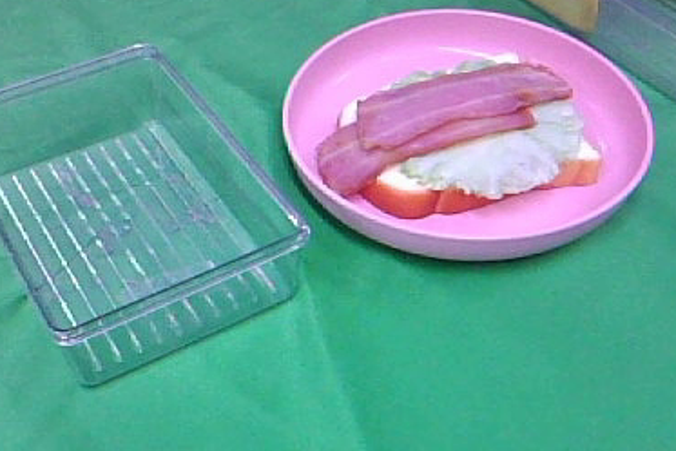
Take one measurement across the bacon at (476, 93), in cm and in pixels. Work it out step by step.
True size ≈ 12.5 cm
Edge pixels: (357, 128), (552, 71)
Size in the image = √((552 - 357)² + (128 - 71)²) = 203 px
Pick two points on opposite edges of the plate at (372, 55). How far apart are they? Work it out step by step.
True size ≈ 20.8 cm
Edge pixels: (285, 134), (653, 134)
Size in the image = 653 - 285 = 368 px
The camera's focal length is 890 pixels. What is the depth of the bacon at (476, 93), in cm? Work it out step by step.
Distance = focal length × true size / size in the image = 890 × 12.5 / 203 = 54.8 cm
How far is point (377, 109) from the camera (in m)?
0.52
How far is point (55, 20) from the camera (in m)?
0.65
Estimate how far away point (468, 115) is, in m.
0.51
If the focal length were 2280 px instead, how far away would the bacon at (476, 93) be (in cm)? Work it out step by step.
Distance = focal length × true size / size in the image = 2280 × 12.5 / 203 = 140.4 cm
